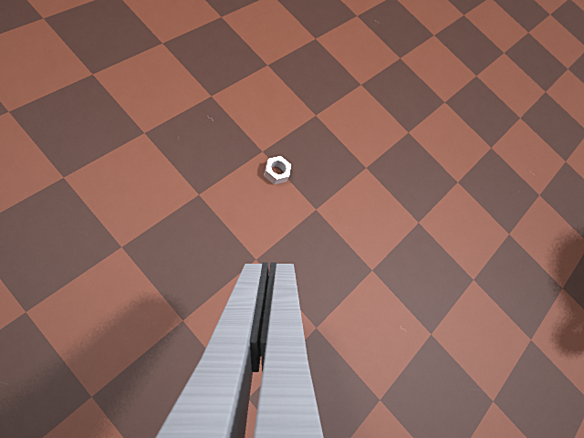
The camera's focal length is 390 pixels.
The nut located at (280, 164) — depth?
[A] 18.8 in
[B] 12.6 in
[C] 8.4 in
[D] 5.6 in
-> [C] 8.4 in
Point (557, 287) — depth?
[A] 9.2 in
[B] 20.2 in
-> [A] 9.2 in
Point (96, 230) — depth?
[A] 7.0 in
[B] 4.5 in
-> [A] 7.0 in
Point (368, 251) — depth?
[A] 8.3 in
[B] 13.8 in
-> [A] 8.3 in
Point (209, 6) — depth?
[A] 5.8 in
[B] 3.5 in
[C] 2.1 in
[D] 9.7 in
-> [D] 9.7 in
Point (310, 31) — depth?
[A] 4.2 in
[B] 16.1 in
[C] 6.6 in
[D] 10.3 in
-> [D] 10.3 in
